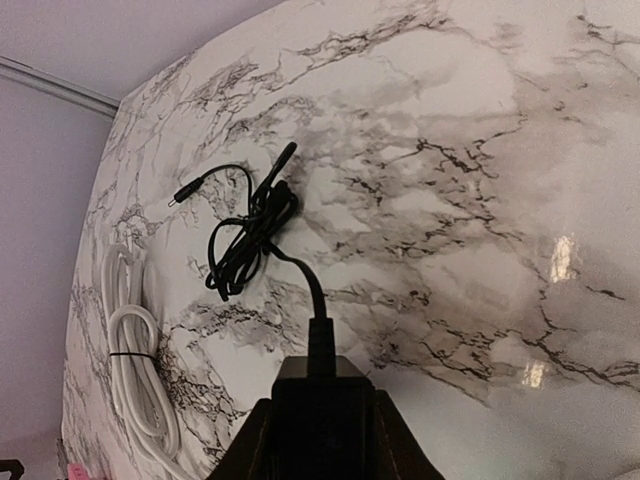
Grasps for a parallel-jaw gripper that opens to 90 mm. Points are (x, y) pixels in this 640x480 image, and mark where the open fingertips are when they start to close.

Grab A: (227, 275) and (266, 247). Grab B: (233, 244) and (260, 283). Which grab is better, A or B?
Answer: B

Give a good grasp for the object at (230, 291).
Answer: [[244, 210], [288, 247]]

